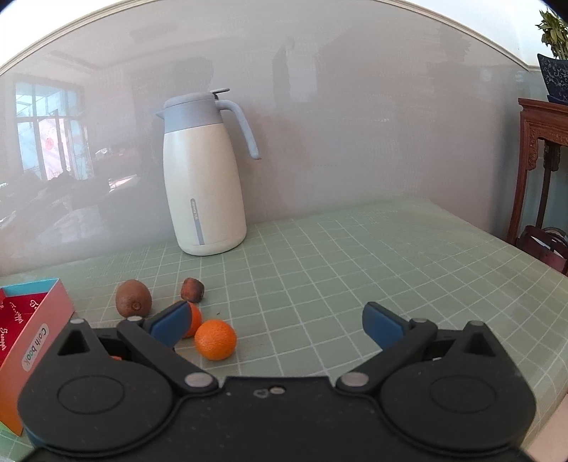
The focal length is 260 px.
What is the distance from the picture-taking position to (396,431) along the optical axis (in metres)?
0.039

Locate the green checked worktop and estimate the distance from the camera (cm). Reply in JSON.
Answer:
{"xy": [355, 270], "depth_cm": 34.7}

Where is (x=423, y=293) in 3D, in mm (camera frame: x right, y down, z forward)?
(175, 62, 282)

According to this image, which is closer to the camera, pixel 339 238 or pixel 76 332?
pixel 76 332

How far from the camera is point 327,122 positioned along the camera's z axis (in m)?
0.503

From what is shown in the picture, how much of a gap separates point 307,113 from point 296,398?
527mm

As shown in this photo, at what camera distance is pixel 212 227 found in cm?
40.4

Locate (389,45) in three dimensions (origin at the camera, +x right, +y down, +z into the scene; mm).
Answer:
(260, -459, 454)

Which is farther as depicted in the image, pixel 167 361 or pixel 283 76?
pixel 283 76

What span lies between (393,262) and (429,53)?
581mm

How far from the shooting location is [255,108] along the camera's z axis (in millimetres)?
462

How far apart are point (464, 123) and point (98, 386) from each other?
2.844 feet

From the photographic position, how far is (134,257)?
444 millimetres

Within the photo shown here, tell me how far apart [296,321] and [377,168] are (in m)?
0.440

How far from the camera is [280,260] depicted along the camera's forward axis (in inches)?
15.42

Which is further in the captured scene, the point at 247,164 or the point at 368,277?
the point at 247,164

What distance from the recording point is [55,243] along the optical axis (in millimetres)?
454

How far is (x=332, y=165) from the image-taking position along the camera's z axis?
0.540 m
